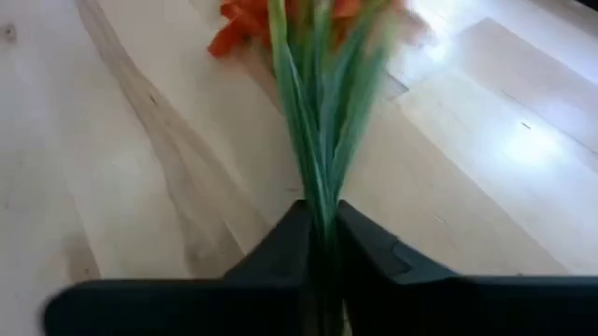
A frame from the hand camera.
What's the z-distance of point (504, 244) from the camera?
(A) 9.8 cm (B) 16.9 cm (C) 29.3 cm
A
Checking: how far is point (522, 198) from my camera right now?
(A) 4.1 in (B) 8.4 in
A
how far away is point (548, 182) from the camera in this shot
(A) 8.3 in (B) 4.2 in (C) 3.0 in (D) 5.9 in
B
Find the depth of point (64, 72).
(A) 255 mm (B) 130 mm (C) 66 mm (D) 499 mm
B
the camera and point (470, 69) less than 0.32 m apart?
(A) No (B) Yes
B
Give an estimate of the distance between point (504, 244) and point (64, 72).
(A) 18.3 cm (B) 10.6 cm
A
